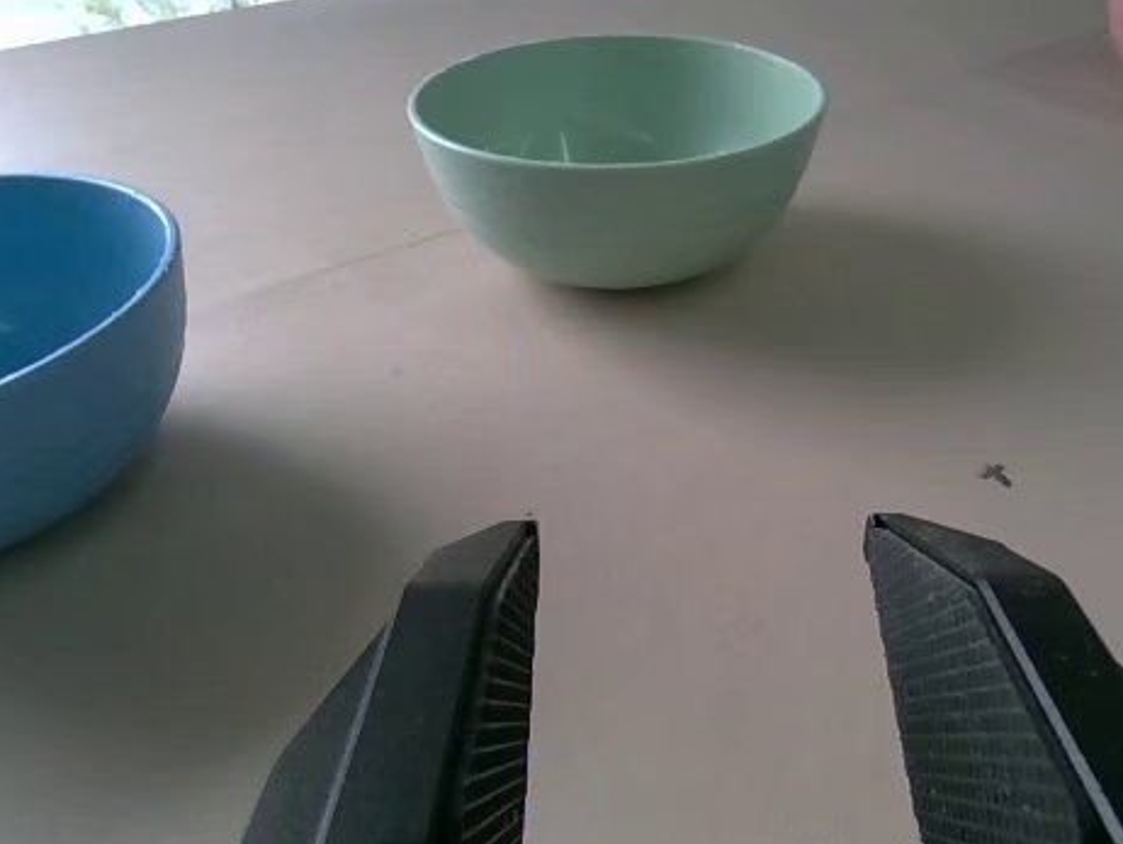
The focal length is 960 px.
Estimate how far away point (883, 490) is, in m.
0.246
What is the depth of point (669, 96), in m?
0.367
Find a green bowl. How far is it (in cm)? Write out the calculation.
Location: (674, 188)
Edge pixels: (426, 162), (805, 162)
Span in pixels = 805 − 426 = 379 px
Physical span ≈ 11.7 cm
Distance = focal length × physical span ÷ span in pixels = 960 × 11.7 ÷ 379 = 29.6 cm
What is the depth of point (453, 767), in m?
0.063
